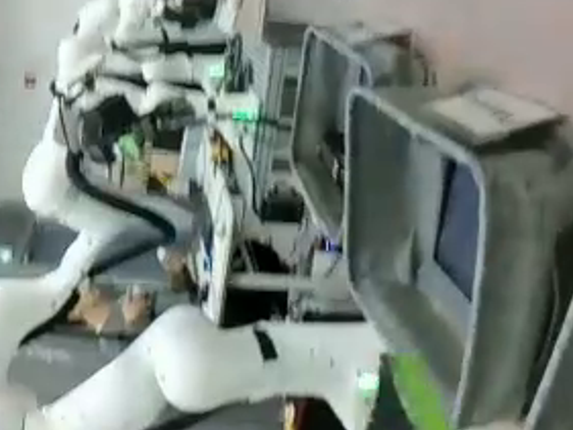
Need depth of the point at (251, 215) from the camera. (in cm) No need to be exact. 280 centimeters
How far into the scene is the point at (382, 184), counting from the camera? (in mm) 756 millimeters
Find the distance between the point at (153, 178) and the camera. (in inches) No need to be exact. 138 inches
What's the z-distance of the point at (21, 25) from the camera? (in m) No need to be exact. 5.40 meters
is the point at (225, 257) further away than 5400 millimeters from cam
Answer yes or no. no
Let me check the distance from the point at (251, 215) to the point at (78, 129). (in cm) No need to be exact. 183 centimeters
